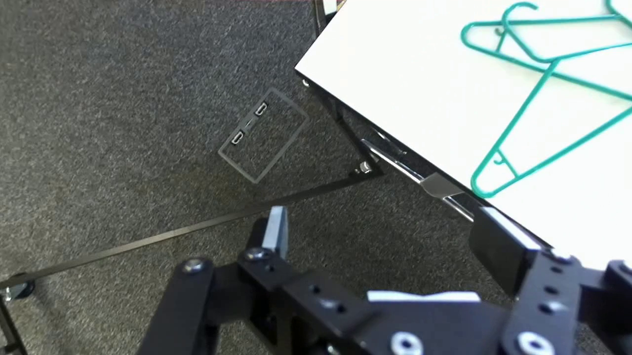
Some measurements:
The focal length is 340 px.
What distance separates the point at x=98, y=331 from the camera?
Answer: 1.30 meters
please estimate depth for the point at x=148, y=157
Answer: 1.37 meters
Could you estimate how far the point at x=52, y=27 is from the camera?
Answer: 1.51 meters
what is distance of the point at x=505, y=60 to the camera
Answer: 0.53 meters
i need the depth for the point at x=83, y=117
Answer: 1.43 meters
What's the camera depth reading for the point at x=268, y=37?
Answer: 1.38 meters
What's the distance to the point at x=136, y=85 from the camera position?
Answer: 1.42 meters
